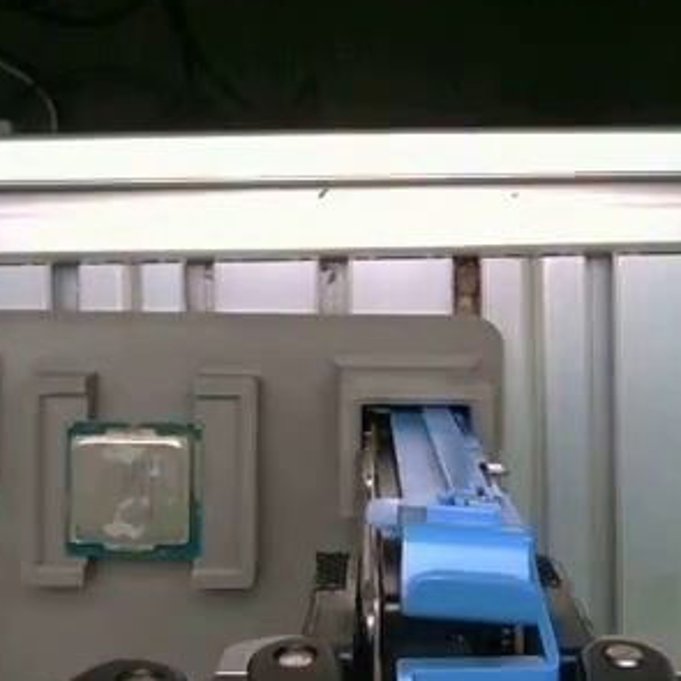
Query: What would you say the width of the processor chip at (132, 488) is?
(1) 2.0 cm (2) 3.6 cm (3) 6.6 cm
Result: 2
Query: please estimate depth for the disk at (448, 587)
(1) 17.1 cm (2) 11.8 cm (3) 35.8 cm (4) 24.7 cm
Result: 2
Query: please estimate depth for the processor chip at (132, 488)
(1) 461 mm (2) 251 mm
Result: 2
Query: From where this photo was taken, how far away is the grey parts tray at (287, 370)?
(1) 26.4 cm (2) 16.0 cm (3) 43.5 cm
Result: 1
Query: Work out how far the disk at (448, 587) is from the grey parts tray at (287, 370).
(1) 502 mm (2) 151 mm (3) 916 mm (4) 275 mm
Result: 2
